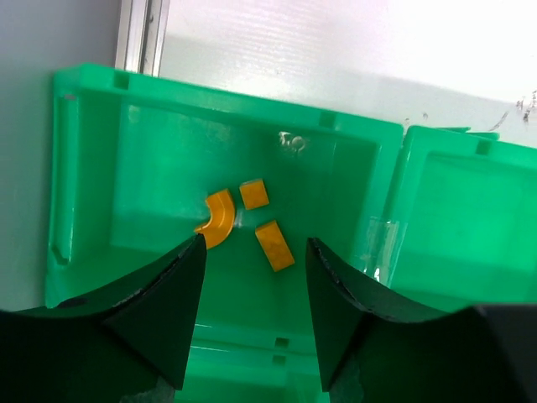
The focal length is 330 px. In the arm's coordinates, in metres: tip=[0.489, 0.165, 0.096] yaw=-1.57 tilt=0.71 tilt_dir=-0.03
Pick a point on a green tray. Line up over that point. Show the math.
Green tray: at (146, 146)
Where the gripper would land: (257, 209)
Gap right in the image ≈ -0.074 m
Gap up in the image ≈ 0.042 m
Image right, in the arm's axes = (cos(yaw), sin(yaw)) = (cos(-1.57), sin(-1.57)) = (0.001, -1.000)
Image up, in the arm's axes = (-sin(yaw), cos(yaw)) = (1.000, 0.001)
Move = gap right * image right + gap up * image up = -0.074 * (0.001, -1.000) + 0.042 * (1.000, 0.001) = (0.042, 0.074) m
Goal = tip + move = (0.489, 0.165) + (0.042, 0.074) = (0.531, 0.239) m
Distance to move = sqrt(0.042^2 + 0.074^2) = 0.085 m
Lined up already (within 0.02 m)? 0.085 >= 0.02, so no
